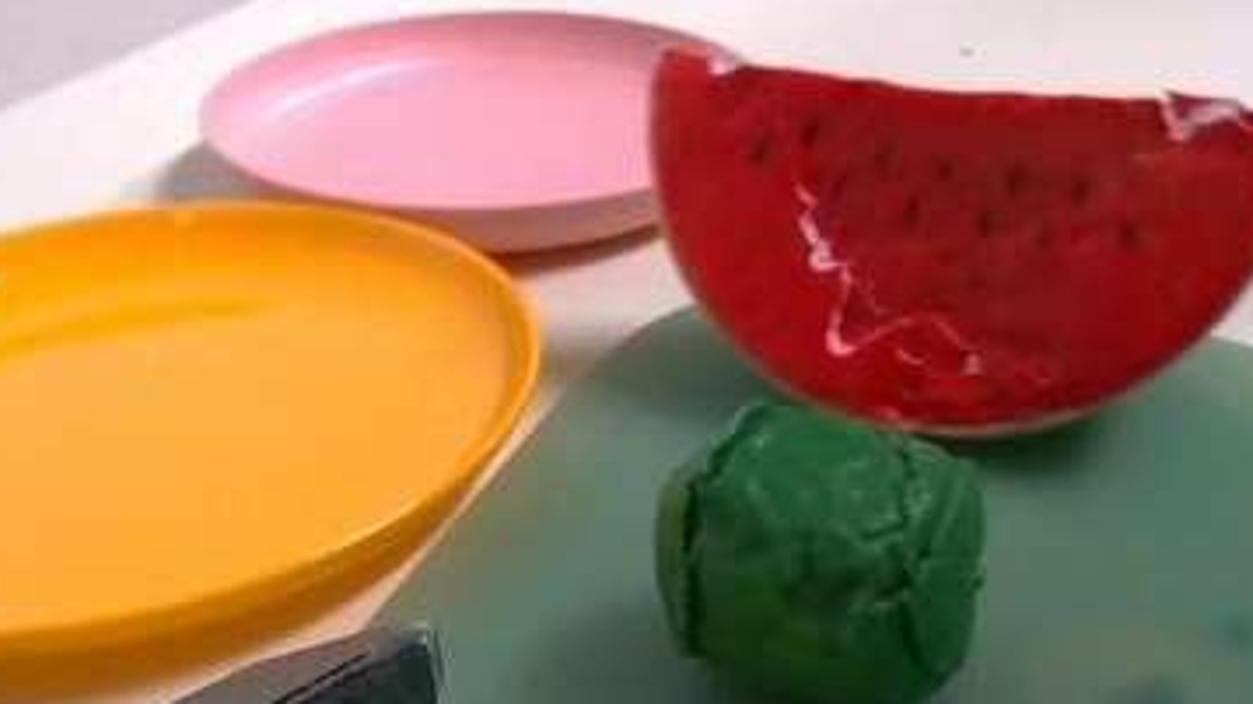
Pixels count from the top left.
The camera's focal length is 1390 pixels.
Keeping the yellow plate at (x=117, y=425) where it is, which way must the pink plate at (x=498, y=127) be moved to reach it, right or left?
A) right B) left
B
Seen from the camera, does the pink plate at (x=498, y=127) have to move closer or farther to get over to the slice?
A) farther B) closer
B
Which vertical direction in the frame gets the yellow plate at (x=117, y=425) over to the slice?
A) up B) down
A
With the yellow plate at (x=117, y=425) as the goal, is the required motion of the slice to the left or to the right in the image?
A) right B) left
B
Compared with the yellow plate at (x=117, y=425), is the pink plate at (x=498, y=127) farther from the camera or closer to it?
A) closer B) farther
B
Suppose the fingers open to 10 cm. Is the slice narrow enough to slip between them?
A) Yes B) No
A
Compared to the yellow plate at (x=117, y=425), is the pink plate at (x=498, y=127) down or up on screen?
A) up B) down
A
